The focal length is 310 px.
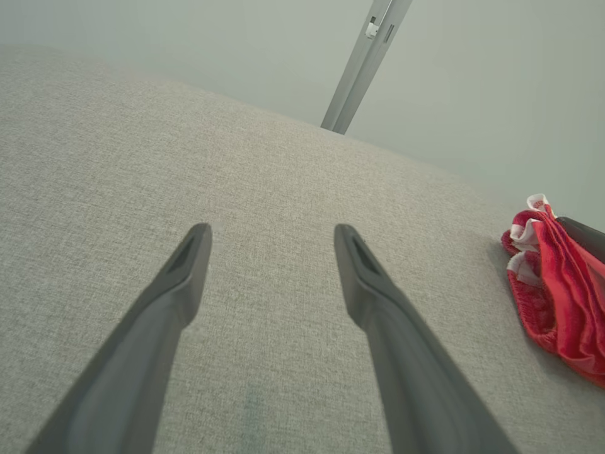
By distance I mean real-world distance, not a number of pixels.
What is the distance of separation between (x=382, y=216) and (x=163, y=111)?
25.5cm

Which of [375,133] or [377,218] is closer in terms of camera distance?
[377,218]

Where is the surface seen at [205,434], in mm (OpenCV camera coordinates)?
(-46, 99, 141)

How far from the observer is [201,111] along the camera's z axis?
0.344 m

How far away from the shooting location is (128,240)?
0.609 ft

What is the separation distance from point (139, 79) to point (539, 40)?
2.607 feet

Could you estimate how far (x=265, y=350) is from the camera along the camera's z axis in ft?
0.576

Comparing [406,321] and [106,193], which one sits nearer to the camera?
[406,321]

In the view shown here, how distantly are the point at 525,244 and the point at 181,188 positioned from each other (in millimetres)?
304

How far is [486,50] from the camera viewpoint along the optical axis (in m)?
0.677

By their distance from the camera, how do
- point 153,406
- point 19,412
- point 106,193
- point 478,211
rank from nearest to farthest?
point 153,406
point 19,412
point 106,193
point 478,211

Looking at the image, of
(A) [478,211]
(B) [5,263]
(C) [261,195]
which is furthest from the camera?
(A) [478,211]

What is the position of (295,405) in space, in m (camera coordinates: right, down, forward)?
(-0.004, 0.095, 0.164)

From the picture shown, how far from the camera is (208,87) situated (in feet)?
2.288

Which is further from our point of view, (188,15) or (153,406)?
(188,15)

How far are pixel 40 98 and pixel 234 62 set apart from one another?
493 mm

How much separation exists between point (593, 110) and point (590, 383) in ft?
2.609

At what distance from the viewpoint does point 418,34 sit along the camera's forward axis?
654mm

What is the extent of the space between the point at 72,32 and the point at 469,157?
1.023 meters

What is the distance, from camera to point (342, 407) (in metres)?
0.173

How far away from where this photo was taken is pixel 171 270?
8.1 centimetres

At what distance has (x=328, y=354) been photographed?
0.619 feet

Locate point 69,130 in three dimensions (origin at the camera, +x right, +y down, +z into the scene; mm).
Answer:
(-201, -84, 236)
